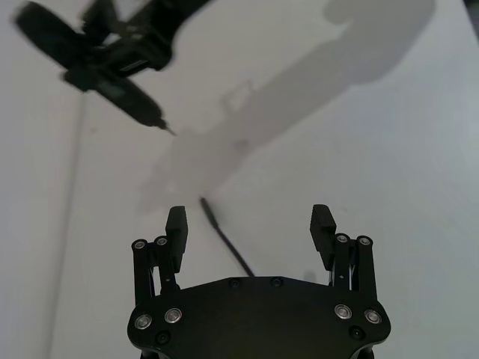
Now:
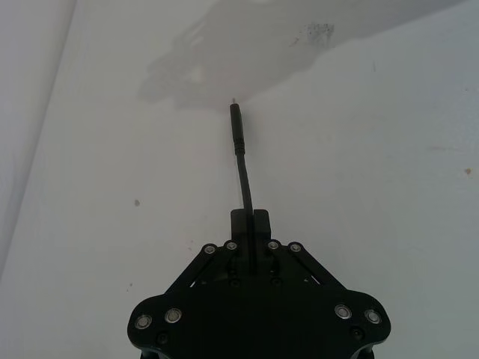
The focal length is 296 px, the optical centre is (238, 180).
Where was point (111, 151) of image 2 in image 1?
[115, 259]
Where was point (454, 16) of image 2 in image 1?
[311, 119]
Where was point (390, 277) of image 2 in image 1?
hidden
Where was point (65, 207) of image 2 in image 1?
[85, 315]
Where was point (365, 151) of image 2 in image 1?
[282, 213]
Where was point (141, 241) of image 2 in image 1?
hidden
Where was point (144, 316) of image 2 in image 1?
on the gripper
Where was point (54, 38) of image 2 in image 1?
[55, 184]
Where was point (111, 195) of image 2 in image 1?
[121, 293]
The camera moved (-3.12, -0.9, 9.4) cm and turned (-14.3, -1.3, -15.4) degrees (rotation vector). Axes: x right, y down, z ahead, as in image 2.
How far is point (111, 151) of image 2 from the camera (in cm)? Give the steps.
Match in image 1: (115, 259)
Lens distortion: small
Corrected for the turn = (115, 259) rotated by (14.3, 1.3, 15.4) degrees = (119, 151)
Shift in x = 119 - 111 = 8 px, too small to triangulate
Estimated depth ≈ 27.5 cm
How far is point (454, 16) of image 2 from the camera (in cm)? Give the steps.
Match in image 1: (311, 119)
Lens distortion: small
Corrected for the turn = (311, 119) rotated by (14.3, 1.3, 15.4) degrees = (349, 62)
Shift in x = 349 - 454 = -105 px
Pixels from centre = 349 - 238 = 111 px
Depth = (focal length · move right - pixels from centre · move ahead) / shift = (296 · (-3.12) - 111 · 9.4) / (-105) = (-923.52 - 1043.4) / (-105) = -1966.92 / (-105) = 18.7 cm
